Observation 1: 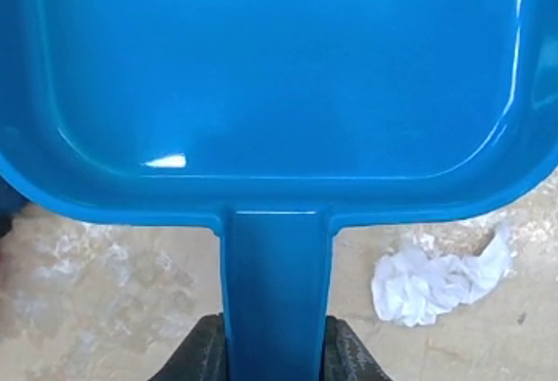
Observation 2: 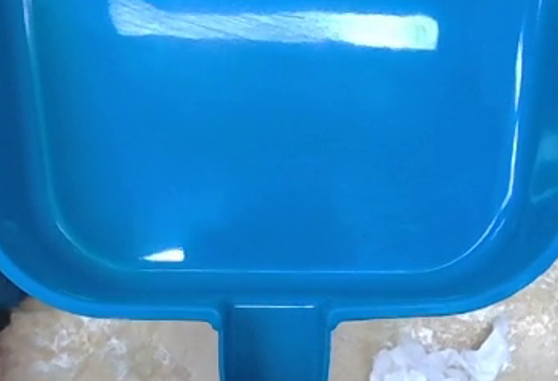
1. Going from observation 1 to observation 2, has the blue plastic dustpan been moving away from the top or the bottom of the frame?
the top
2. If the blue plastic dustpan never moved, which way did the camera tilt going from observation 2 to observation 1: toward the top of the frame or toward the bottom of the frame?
toward the bottom of the frame
